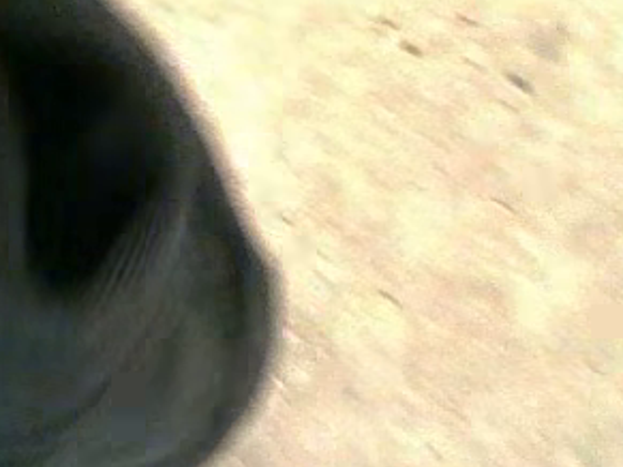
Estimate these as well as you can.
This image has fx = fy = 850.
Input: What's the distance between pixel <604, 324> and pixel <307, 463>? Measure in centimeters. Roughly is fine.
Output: 23 cm
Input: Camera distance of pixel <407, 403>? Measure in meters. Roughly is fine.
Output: 0.61 m
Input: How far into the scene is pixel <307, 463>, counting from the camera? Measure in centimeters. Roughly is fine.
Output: 63 cm
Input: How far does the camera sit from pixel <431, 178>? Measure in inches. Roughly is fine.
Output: 23 in
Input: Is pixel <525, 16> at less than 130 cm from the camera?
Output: yes
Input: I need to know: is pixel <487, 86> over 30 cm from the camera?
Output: yes
